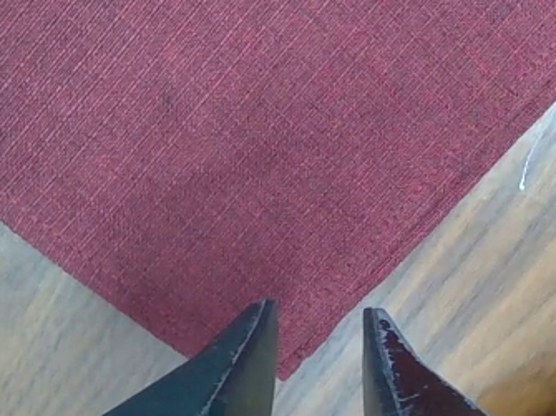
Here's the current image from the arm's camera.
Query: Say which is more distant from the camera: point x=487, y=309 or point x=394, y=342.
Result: point x=487, y=309
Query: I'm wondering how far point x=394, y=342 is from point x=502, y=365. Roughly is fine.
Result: approx. 4 in
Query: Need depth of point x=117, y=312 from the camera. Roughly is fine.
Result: approx. 8 in
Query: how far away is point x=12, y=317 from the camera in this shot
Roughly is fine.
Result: approx. 8 in
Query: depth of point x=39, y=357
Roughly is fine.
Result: approx. 8 in
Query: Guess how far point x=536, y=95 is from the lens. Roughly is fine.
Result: approx. 7 in
